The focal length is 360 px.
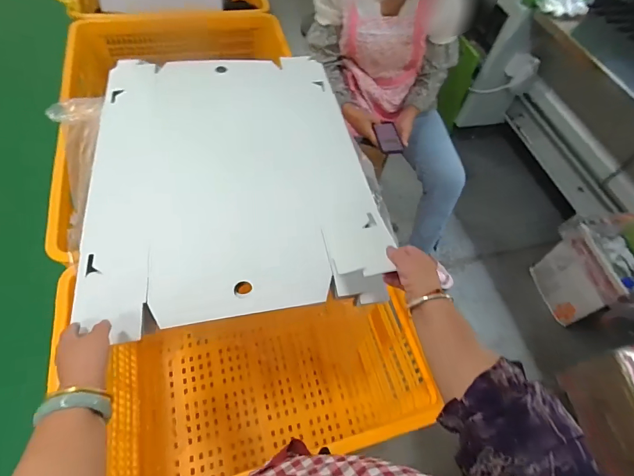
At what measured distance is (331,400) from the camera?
0.915 m

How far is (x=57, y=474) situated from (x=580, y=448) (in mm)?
466

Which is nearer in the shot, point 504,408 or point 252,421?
point 504,408

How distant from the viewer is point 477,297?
150.4 cm

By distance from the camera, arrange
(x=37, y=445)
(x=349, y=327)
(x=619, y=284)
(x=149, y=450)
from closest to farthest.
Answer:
(x=37, y=445), (x=149, y=450), (x=349, y=327), (x=619, y=284)

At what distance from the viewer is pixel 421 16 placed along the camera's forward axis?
40.54 inches

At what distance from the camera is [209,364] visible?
933mm

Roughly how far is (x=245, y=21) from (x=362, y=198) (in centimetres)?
86.9

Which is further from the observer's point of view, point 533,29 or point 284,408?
point 533,29

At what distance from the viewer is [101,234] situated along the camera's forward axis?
0.621 m

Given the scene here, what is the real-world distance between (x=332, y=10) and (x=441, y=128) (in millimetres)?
544

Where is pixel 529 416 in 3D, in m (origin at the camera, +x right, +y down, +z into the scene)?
(0.204, 0.172, 0.349)

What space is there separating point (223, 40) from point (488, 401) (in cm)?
138.0

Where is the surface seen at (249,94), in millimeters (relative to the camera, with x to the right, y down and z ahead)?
(-169, -357, 903)

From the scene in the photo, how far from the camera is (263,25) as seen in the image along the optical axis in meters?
1.173

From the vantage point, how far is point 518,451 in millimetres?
331

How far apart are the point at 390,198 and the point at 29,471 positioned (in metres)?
1.718

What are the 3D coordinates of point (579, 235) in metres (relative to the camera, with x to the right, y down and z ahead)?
(0.966, -0.010, 1.335)

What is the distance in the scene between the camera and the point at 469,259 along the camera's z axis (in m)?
1.659

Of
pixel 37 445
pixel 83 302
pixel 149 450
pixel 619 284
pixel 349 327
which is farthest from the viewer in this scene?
pixel 619 284

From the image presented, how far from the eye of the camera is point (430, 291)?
466 millimetres

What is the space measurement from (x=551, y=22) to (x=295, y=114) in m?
1.357

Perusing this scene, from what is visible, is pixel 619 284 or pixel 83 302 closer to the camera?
pixel 83 302
